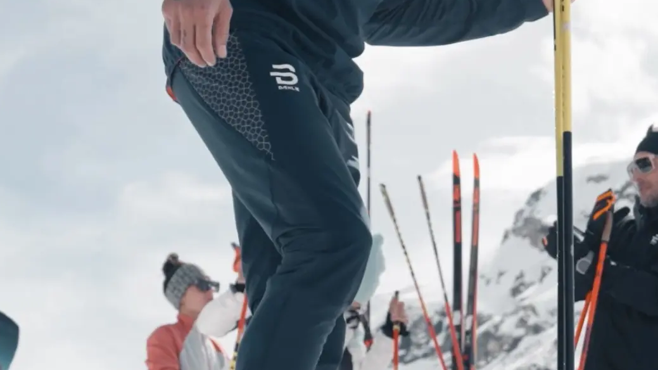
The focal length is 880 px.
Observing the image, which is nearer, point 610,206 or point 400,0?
point 400,0

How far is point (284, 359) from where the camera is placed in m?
1.40

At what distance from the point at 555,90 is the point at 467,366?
375 cm

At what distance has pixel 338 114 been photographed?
1.76 meters

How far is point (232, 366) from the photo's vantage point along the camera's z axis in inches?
135

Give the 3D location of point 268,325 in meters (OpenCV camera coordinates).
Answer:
(-0.10, 0.23, 1.41)

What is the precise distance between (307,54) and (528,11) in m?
0.77

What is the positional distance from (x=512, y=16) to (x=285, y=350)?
47.8 inches

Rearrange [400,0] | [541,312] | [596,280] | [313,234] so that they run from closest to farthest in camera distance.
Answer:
[313,234], [400,0], [596,280], [541,312]

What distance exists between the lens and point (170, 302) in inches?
194

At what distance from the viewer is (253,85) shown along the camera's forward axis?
1.57m

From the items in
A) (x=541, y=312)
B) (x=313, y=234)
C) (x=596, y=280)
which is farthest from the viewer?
(x=541, y=312)

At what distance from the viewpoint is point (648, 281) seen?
3368 millimetres

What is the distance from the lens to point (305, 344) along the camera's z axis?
1.41m

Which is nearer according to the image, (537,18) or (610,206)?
(537,18)

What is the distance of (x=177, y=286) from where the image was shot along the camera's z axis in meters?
4.91

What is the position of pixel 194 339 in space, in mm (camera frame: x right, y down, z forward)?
(-688, 794, 4519)

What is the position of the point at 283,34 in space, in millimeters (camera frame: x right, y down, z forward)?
(-87, -289, 1693)

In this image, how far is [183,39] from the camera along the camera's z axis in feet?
4.87

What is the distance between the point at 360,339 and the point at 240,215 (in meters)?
3.38

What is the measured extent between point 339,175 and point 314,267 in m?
0.17

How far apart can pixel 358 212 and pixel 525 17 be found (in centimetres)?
100

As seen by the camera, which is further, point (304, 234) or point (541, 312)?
point (541, 312)
